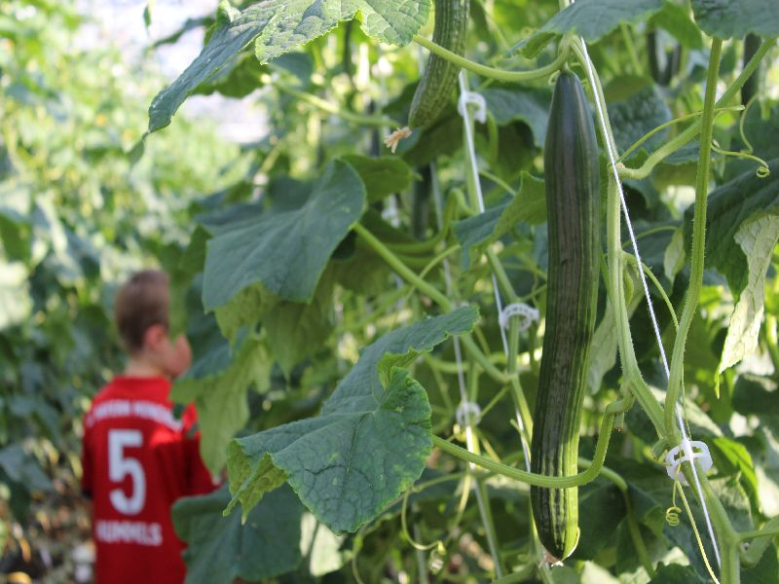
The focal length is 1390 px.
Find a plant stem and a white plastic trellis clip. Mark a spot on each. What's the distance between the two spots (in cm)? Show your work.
Plant stem: at (697, 239), depth ≈ 95.8 cm
White plastic trellis clip: at (686, 456), depth ≈ 92.9 cm
Offset across the image ≈ 14.7 cm
Depth offset = 95.8 − 92.9 = 2.9 cm
Straight-line distance = √(offset across the image² + depth offset²) = √(14.7² + 2.9²) = 15.0 cm
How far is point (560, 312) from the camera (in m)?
1.001
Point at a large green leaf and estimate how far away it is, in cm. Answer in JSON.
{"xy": [351, 435], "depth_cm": 100.1}
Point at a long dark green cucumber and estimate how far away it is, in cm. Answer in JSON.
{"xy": [566, 309], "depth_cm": 99.9}
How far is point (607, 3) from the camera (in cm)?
95.7
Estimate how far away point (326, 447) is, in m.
0.987
